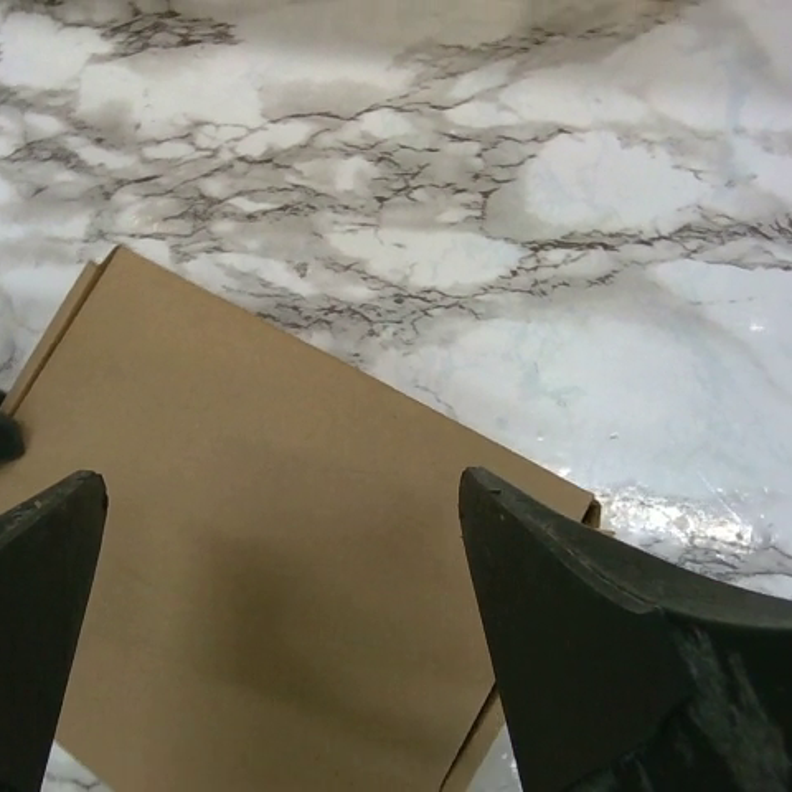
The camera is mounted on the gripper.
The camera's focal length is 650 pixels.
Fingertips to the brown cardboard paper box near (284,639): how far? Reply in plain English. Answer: Right now, the brown cardboard paper box is 0.057 m from the gripper tips.
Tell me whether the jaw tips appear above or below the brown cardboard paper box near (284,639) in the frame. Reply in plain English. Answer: The jaw tips appear above the brown cardboard paper box near (284,639) in the frame.
